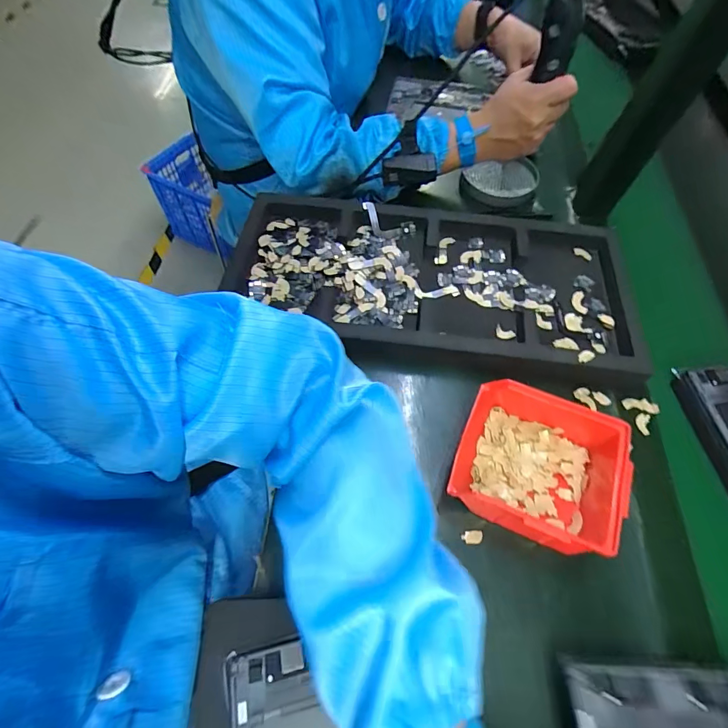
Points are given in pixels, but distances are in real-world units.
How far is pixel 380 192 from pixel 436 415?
0.34 m

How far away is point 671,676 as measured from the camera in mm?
301

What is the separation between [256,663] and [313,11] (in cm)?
70.1

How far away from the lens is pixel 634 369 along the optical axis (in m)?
0.43

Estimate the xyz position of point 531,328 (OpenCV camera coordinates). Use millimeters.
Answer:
(191, -41, 461)

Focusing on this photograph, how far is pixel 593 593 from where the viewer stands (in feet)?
1.12

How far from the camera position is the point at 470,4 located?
711mm

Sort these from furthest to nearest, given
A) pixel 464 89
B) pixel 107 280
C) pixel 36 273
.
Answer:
pixel 464 89 → pixel 107 280 → pixel 36 273

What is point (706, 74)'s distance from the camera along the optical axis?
41.4 cm

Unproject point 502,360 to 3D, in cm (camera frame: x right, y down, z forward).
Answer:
(15.1, -0.4, 44.1)

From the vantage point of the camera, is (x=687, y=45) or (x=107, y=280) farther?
(x=687, y=45)

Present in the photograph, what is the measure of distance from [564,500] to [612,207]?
0.41 metres

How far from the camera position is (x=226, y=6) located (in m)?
0.48

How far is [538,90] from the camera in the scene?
0.49m

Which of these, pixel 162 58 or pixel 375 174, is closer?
pixel 375 174

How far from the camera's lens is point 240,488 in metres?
0.51

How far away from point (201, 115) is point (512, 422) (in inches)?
27.69

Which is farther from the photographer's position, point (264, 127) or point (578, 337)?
point (264, 127)

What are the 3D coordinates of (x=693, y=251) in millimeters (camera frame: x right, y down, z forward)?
(528, -180, 646)

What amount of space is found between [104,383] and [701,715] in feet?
1.49

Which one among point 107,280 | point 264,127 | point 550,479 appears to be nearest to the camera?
point 107,280

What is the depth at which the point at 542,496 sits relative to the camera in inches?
15.36

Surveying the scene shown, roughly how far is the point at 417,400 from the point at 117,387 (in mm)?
298
